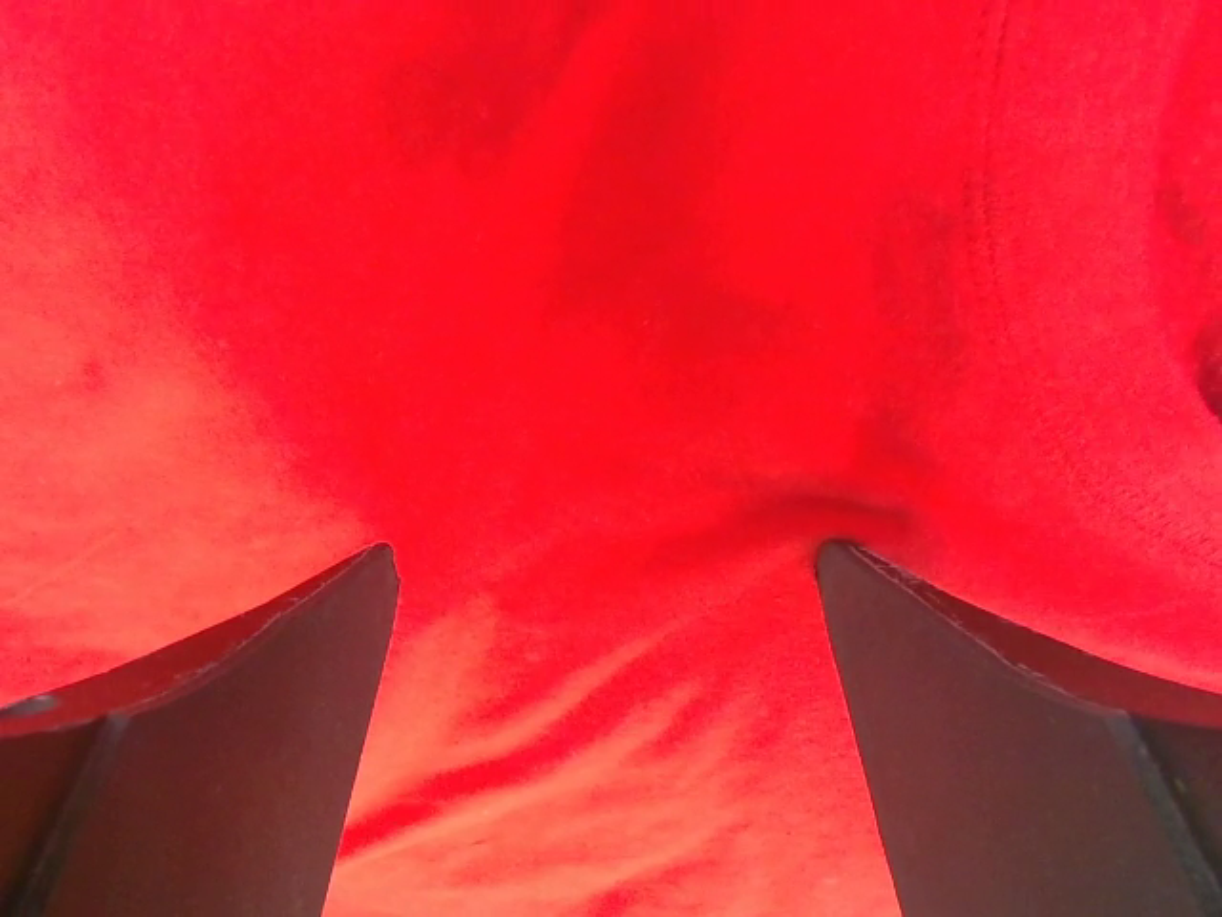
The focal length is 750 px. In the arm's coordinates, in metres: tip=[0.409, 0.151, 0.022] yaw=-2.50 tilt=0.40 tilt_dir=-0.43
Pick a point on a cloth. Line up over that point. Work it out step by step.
Cloth: pixel (600, 304)
Spot straight below the gripper: (608, 549)
Offset right in the picture ≈ -0.002 m
Offset up in the picture ≈ 0.049 m
Picture right, in the arm's axes = (cos(yaw), sin(yaw)) = (cos(-2.50), sin(-2.50)) = (-0.801, -0.598)
Picture up, in the arm's axes = (-sin(yaw), cos(yaw)) = (0.598, -0.801)
Move = offset right × picture right + offset up × picture up = -0.002 × (-0.801, -0.598) + 0.049 × (0.598, -0.801) = (0.031, -0.038) m
Target = tip + move = (0.409, 0.151) + (0.031, -0.038) = (0.440, 0.113) m
Distance to move = √(0.031² + (-0.038)²) = 0.049 m
Lined up before moving (within 0.02 m)? 0.049 ≥ 0.02, so no
